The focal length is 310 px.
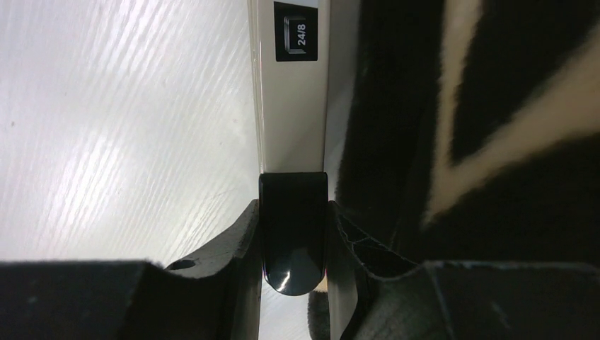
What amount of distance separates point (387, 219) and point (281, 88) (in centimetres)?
11.5

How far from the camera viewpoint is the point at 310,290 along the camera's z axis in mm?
128

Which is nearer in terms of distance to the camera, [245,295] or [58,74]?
[245,295]

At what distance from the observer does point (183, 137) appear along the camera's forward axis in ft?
0.585

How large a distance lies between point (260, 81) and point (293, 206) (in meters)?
0.047

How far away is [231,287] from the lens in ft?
0.206

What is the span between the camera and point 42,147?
185 mm

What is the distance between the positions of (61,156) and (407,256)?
20.6cm

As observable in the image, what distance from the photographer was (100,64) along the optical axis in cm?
15.6

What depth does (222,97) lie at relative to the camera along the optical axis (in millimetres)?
163

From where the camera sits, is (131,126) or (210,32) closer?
(210,32)

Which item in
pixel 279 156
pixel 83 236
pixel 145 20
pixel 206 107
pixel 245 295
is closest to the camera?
pixel 245 295

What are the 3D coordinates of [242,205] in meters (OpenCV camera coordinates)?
(-0.038, 0.023, 0.206)

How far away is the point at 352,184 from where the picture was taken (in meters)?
0.183

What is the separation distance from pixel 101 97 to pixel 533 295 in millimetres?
196

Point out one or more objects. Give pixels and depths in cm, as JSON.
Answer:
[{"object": "beige stapler", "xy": [293, 93], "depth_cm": 10.1}, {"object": "black flowered cloth", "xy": [460, 142], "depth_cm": 7.4}]

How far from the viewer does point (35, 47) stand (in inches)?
5.99

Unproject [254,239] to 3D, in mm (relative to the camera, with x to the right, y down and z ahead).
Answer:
(-14, 22, 99)
